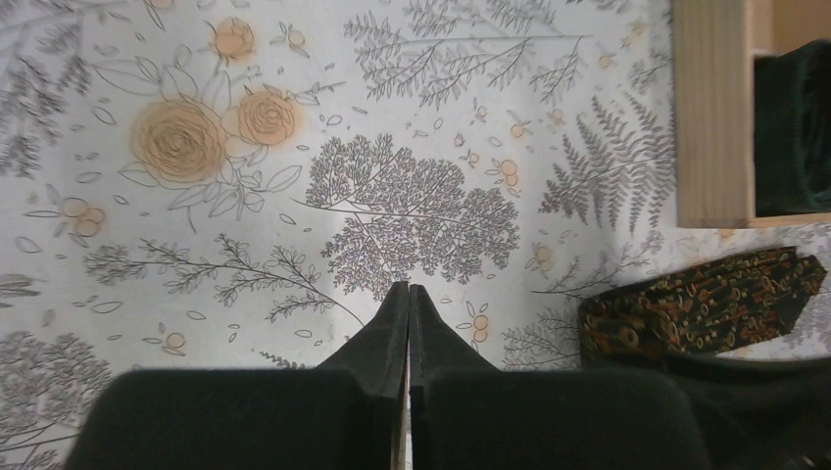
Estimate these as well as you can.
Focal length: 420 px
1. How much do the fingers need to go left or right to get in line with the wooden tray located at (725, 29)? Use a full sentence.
The left/right displacement of the wooden tray located at (725, 29) relative to the tool tip is 20.6 cm right.
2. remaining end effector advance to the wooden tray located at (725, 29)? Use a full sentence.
Projected onto the approach axis, the distance from the fingertips to the wooden tray located at (725, 29) comes to 20.3 cm.
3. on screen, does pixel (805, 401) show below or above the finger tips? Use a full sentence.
Pixel (805, 401) appears below the finger tips in the camera image.
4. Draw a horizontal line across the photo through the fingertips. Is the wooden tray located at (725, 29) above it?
Yes.
